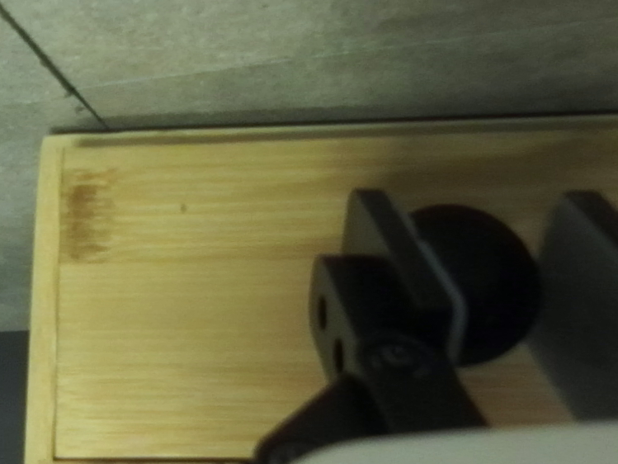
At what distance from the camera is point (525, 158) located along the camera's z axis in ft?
0.67

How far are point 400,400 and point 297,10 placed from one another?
83 mm

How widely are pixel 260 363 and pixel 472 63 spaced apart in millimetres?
77

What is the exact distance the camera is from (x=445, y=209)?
0.581 feet

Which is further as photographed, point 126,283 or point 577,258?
point 126,283

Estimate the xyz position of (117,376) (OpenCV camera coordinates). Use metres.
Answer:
(-0.041, 0.031, 0.185)

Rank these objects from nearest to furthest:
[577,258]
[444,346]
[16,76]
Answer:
[444,346], [577,258], [16,76]

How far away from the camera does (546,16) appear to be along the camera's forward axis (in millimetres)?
179

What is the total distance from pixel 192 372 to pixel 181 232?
0.03 meters

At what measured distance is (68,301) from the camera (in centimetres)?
18.9

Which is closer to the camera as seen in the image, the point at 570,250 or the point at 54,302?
the point at 570,250

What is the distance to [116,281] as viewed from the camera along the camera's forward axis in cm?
19.1

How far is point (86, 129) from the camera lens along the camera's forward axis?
0.21 m

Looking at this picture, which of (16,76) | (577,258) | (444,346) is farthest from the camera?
(16,76)

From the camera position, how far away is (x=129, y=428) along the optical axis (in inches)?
7.17

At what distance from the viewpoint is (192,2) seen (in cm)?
16.0

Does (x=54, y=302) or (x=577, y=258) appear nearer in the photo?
(x=577, y=258)

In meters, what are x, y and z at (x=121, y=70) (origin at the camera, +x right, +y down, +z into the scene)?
(-0.040, -0.034, 0.184)

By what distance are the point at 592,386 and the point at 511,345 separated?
0.75 inches

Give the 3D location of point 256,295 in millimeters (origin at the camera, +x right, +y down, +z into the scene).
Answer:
(-12, 14, 192)

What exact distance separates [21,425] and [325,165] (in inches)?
15.09

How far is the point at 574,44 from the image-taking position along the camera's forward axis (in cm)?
19.0

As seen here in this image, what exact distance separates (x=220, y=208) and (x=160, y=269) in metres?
0.02
